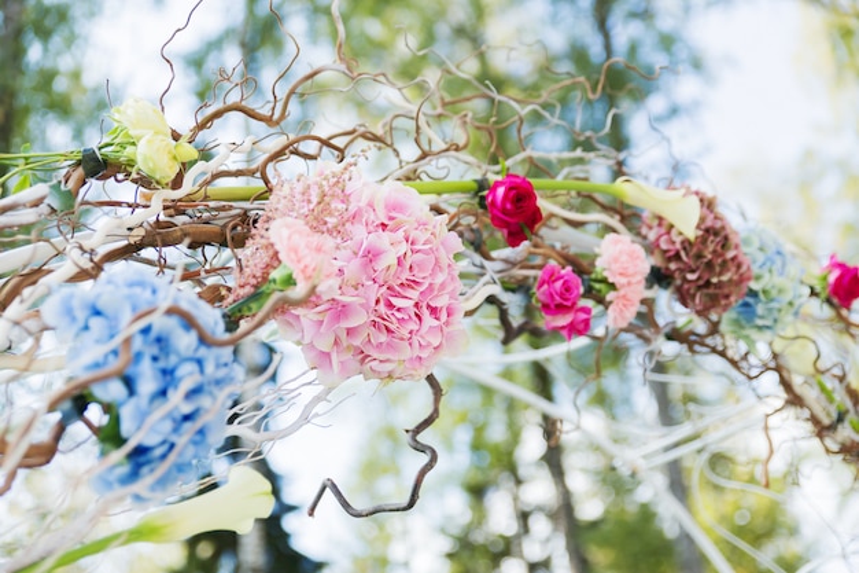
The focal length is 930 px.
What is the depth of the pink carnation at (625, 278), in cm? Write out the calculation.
Opposite edges: (609, 233), (628, 325)
Real size ≈ 9.5 cm
Size in pixels = √((628 - 609)² + (325 - 233)²) = 94 px
Depth = focal length · real size / size in pixels = 930 · 9.5 / 94 = 94.0 cm
